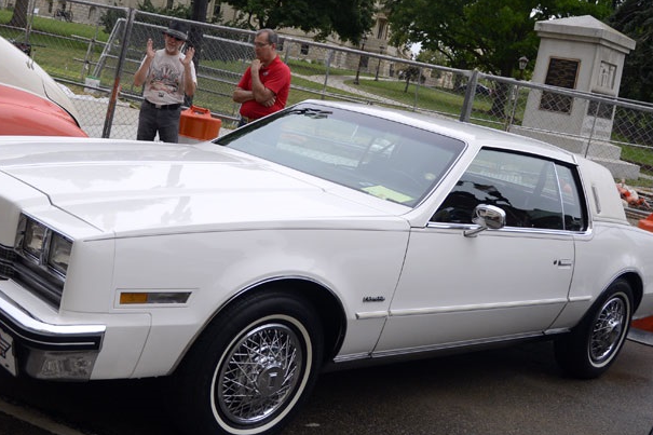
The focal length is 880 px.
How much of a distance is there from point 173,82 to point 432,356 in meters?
4.49

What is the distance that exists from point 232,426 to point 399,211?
130 cm

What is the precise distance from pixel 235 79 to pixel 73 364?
9458 mm

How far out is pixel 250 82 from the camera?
7701mm

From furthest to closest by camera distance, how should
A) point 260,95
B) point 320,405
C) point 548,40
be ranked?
point 548,40 > point 260,95 > point 320,405

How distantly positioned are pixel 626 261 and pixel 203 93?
27.3 ft

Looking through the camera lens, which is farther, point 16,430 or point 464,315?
point 464,315

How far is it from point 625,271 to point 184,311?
3.55 meters

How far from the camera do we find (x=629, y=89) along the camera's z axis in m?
38.3

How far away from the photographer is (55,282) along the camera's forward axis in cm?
319

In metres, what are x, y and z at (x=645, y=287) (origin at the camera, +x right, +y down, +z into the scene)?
(2.19, 0.48, 6.11)

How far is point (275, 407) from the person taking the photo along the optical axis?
3811mm

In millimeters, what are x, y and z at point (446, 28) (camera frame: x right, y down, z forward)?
(6620, -10458, 48316)

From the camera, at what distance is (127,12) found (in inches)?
465

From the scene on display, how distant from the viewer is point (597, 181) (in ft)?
20.1

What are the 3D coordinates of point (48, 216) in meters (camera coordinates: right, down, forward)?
(-1.05, 0.00, 3.27)

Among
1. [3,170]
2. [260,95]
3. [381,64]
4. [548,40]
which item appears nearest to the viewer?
[3,170]

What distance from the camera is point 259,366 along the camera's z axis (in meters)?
3.65

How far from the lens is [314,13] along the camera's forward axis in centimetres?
5847

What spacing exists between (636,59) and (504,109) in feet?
95.5

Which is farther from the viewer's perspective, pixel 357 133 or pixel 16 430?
pixel 357 133

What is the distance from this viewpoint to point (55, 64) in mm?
12880

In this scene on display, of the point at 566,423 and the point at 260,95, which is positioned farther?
the point at 260,95
